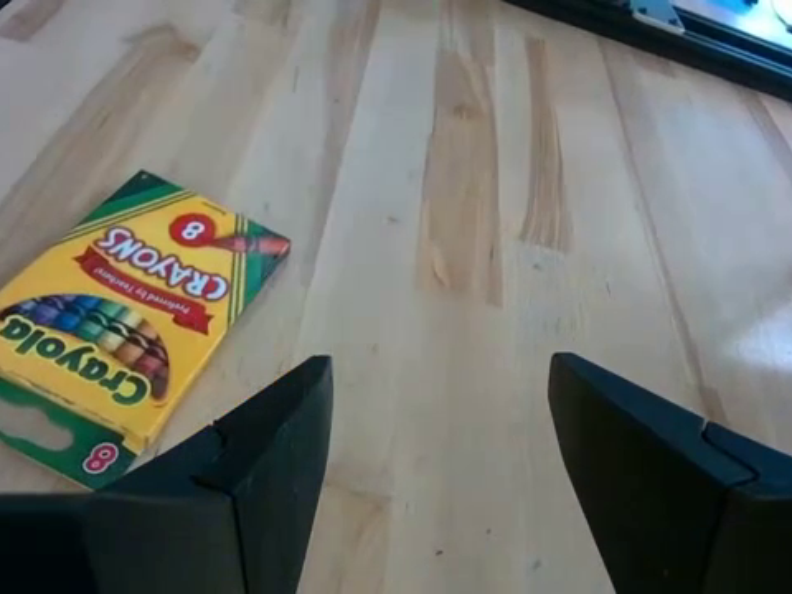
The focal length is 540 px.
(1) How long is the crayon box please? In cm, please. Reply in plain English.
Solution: Around 10.9 centimeters, longest side.
